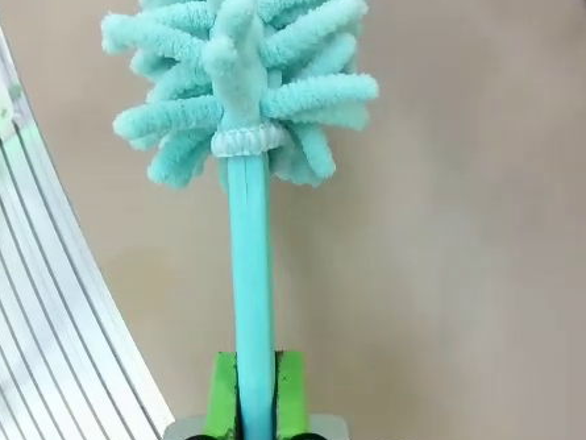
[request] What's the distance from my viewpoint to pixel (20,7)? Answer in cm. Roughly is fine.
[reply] Depth: 35 centimetres.
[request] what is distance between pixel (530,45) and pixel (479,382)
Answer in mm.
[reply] I get 220 millimetres.
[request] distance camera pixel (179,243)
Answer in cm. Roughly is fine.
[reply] Close to 30 centimetres.
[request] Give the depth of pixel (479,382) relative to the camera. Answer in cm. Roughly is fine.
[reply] That's 27 centimetres.
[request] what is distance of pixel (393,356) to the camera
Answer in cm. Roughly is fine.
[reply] It's about 28 centimetres away.
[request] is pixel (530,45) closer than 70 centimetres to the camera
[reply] Yes
